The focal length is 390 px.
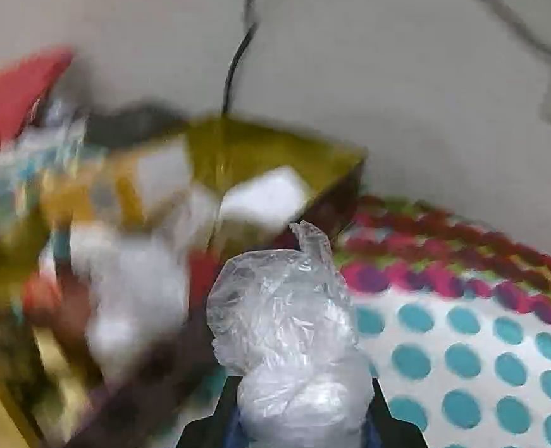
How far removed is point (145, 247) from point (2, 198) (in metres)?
0.29

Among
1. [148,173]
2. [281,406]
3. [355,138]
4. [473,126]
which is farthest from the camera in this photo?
[355,138]

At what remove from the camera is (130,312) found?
13.9cm

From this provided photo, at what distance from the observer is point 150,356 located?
138 mm

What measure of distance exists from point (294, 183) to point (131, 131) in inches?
9.38

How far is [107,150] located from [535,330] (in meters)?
0.42

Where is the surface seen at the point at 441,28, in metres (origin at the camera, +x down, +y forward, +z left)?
(-0.165, 0.270, -0.129)

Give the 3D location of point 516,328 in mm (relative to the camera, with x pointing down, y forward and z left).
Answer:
(65, 222, -164)

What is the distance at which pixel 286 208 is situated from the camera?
0.24 metres

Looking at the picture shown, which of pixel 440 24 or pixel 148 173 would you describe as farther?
pixel 440 24

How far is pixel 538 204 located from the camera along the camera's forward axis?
28.7 cm

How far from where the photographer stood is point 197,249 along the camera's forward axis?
0.733ft

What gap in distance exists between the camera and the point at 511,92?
0.858ft

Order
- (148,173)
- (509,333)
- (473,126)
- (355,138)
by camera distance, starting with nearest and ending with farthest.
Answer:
(148,173) → (509,333) → (473,126) → (355,138)

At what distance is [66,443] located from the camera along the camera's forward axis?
0.11 meters

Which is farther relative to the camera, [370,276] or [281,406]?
[370,276]

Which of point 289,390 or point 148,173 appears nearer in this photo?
point 289,390

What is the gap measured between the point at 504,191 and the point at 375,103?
13.9 cm

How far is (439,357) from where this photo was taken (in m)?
0.20

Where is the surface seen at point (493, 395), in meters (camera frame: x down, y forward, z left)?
(0.093, 0.179, -0.124)

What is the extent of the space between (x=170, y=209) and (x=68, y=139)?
281 millimetres

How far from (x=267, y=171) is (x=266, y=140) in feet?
0.10

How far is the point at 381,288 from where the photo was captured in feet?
0.82
